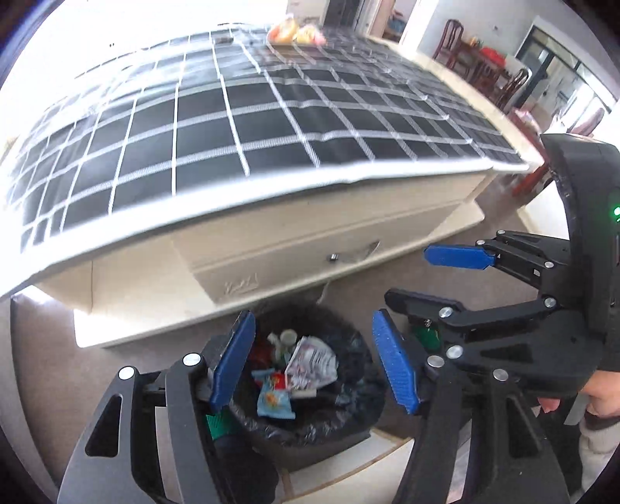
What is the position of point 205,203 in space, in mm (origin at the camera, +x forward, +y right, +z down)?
(129, -64, -32)

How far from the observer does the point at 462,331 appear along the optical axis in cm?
9.7

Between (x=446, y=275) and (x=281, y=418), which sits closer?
(x=281, y=418)

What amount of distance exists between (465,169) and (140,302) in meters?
0.582

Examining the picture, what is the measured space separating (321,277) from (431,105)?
1.267 ft

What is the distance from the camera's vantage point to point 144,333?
1.219 ft

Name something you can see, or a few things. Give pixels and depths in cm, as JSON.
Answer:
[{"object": "drawer handle", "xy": [354, 254], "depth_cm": 45.3}, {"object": "cream table", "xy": [295, 229], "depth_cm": 27.9}, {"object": "crumpled white wrapper", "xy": [311, 362], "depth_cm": 44.9}, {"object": "black-and-white checked cloth", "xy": [248, 116], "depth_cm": 16.8}, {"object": "blue snack packet", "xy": [273, 401], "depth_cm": 37.2}, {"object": "black liner", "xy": [345, 418], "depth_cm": 31.0}]

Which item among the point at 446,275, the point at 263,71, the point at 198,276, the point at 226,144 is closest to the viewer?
the point at 226,144

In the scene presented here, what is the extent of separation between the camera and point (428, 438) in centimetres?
4.1

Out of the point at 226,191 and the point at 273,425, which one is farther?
the point at 273,425

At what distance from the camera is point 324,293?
585 mm

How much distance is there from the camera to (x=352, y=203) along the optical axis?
0.906 ft

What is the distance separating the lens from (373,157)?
17.3 centimetres

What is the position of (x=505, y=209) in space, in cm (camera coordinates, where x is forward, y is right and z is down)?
(101.0, 108.5, -26.9)

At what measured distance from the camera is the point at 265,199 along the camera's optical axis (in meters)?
0.142

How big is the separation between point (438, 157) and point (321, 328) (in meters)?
0.347

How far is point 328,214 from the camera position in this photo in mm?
280

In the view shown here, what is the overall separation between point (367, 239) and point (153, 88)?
0.399 metres
